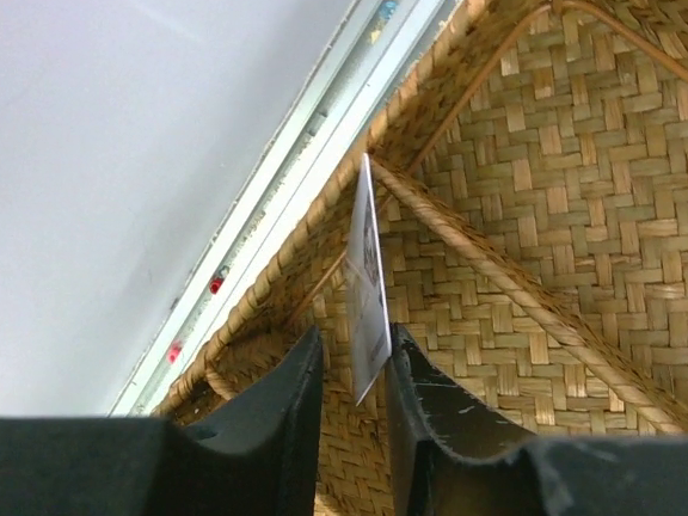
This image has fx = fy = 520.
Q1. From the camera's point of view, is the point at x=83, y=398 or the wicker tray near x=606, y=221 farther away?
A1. point at x=83, y=398

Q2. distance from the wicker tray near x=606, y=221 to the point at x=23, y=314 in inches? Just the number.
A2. 8.9

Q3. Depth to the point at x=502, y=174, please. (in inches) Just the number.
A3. 7.4

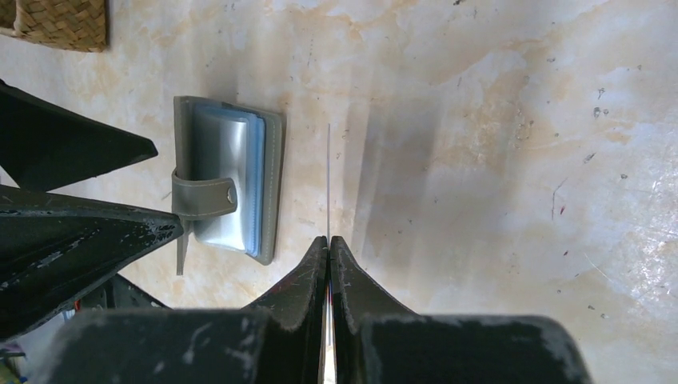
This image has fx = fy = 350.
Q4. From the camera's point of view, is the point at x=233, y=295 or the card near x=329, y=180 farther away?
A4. point at x=233, y=295

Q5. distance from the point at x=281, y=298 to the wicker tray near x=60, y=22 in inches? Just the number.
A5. 12.7

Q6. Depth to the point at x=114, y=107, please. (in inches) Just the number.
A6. 12.7

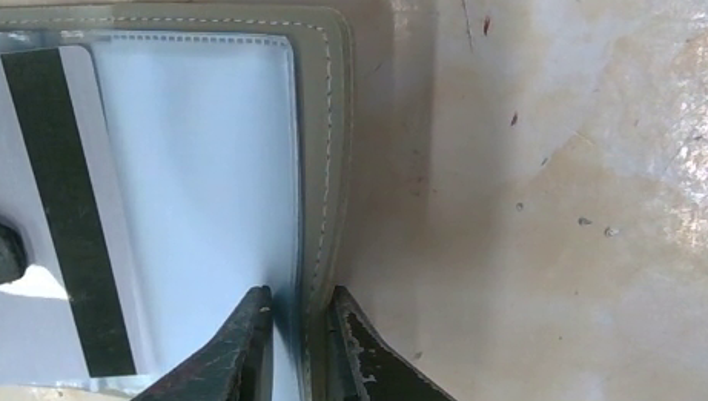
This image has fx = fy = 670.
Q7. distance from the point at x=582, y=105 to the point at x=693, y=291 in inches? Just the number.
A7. 1.7

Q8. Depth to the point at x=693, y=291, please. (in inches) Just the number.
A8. 5.3

